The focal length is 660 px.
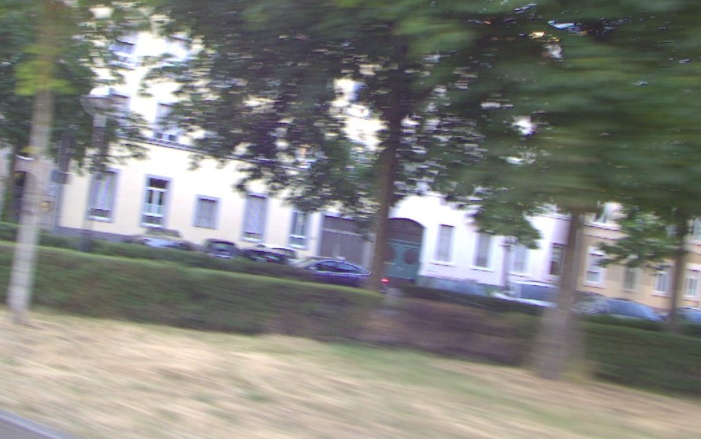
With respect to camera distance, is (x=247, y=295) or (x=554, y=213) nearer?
(x=554, y=213)

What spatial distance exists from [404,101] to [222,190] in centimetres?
2011

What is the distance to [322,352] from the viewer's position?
7714mm

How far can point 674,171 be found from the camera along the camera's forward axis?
22.3ft

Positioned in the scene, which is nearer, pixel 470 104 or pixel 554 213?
pixel 554 213

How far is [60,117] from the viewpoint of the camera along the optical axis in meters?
15.7

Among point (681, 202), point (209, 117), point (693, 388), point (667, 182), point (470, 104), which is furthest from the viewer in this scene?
point (209, 117)

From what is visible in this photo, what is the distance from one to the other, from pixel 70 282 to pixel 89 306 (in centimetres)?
38

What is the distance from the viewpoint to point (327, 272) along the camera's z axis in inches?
900

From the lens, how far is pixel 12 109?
43.1ft

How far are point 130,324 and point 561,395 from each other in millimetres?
5103

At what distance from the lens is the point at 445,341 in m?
9.25

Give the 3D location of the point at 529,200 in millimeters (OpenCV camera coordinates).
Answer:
(1976, -200, 7598)

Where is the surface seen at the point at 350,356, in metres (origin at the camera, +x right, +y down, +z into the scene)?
(-0.01, 1.51, 7.59)

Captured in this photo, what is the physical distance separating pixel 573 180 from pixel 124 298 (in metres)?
5.45

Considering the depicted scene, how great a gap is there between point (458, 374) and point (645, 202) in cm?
289

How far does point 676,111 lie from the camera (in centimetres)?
637

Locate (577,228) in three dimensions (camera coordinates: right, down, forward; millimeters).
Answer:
(2664, 107, 8080)

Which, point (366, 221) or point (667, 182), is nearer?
point (667, 182)

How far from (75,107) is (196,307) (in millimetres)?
10862

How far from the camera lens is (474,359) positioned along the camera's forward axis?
9.24 m

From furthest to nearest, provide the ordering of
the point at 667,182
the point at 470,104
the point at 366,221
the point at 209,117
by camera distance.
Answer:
the point at 366,221, the point at 209,117, the point at 470,104, the point at 667,182

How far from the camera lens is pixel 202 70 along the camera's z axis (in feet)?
41.3
